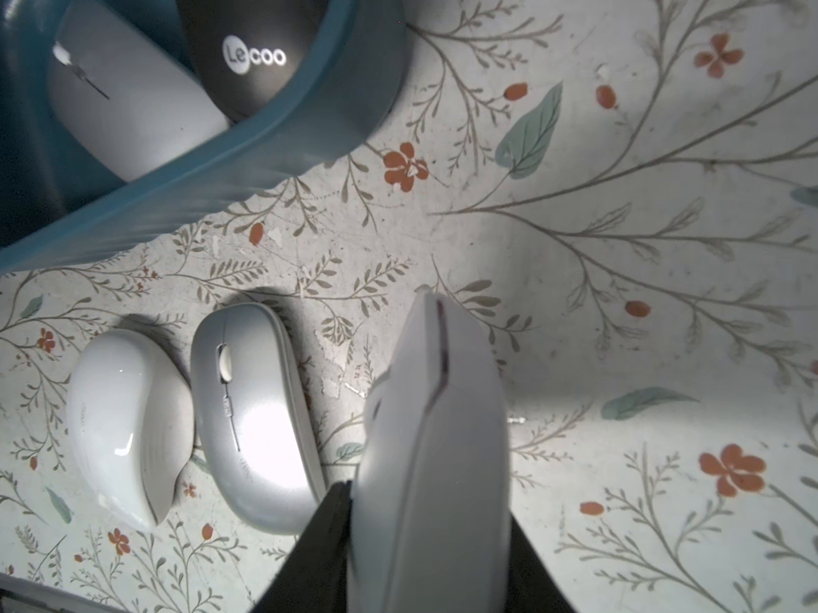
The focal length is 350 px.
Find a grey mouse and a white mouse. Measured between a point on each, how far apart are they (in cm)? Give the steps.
Grey mouse: pixel (251, 409), depth ≈ 15.5 cm
White mouse: pixel (130, 409), depth ≈ 17.5 cm
Difference in the image plane ≈ 7.1 cm
Depth difference = 17.5 - 15.5 = 2.0 cm
Distance = √(difference in the image plane² + depth difference²) = √(7.1² + 2.0²) = 7.4 cm
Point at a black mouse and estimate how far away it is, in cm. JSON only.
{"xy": [251, 40], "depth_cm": 10.4}
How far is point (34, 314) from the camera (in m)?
0.225
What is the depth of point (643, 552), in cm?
13.9
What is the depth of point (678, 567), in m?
0.136
